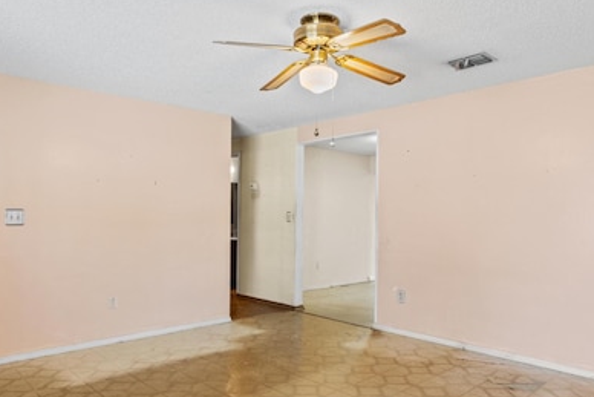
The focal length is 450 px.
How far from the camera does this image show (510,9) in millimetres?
2668

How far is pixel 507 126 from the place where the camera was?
4028 millimetres

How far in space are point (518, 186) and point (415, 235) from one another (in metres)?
1.09

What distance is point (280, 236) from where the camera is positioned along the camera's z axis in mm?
6052

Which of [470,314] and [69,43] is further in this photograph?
[470,314]

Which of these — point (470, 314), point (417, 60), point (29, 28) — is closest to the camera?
point (29, 28)

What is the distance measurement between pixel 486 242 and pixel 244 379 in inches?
97.5

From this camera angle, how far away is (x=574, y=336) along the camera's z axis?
3.54m

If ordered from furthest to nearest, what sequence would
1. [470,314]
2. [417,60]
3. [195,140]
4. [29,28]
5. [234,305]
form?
[234,305], [195,140], [470,314], [417,60], [29,28]

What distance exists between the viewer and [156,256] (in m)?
4.63

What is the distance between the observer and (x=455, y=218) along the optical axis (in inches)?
170

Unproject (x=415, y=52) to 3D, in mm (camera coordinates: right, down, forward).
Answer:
(852, -1034, 3326)

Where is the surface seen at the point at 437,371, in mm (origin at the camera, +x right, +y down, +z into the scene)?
(1122, 1395, 3504)

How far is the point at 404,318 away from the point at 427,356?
74 centimetres

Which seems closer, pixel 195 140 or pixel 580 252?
pixel 580 252

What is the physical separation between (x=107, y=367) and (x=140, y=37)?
2.53 meters

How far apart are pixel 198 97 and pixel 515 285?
11.2 ft

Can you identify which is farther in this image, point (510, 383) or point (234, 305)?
point (234, 305)

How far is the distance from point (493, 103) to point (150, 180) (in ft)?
11.1

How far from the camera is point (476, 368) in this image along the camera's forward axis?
142 inches

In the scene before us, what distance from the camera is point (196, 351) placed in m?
3.95

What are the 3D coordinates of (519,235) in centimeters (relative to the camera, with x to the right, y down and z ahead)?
(194, 33, 391)

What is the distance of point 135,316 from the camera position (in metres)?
4.43
